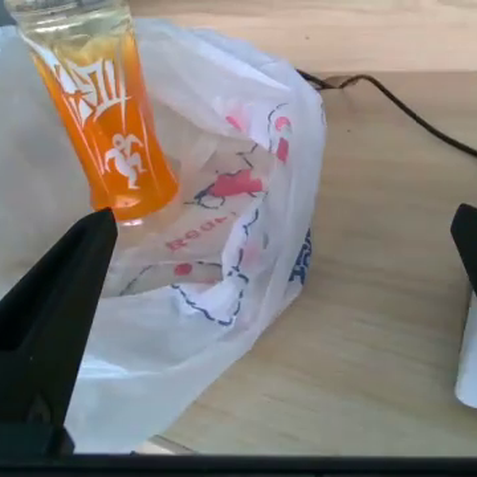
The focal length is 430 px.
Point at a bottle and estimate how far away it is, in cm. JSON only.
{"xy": [105, 133], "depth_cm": 29.7}
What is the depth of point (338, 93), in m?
0.496
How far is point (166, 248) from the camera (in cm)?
30.8
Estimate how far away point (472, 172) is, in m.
0.328
